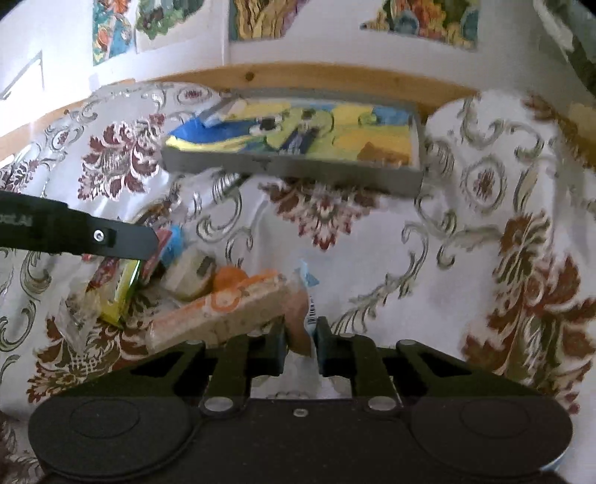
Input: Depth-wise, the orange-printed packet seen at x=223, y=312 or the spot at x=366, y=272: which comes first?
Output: orange-printed packet seen at x=223, y=312
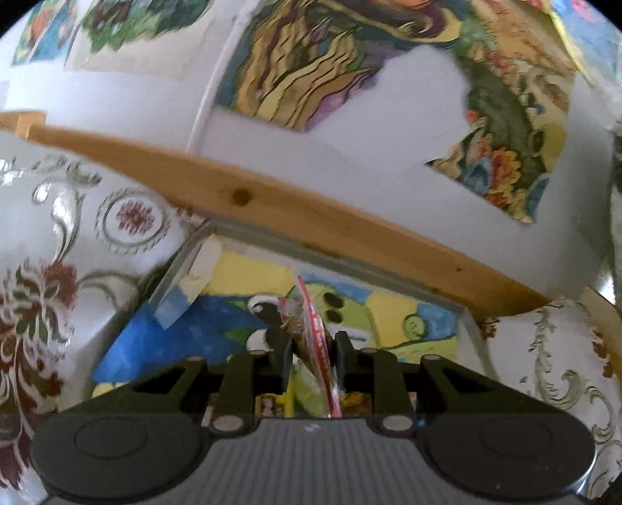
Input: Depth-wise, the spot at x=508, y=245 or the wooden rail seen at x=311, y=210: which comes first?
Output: wooden rail seen at x=311, y=210
